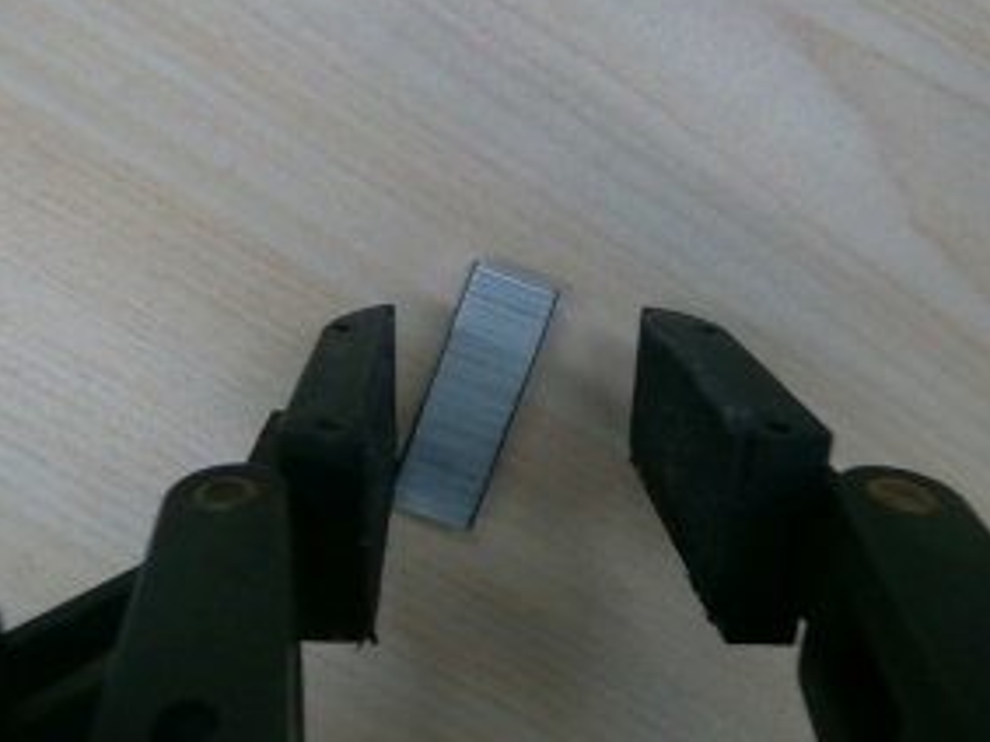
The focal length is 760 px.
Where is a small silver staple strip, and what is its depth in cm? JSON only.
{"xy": [505, 309], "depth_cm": 10.9}
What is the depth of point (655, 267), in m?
0.114
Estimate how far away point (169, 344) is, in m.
0.111
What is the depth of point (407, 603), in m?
0.113
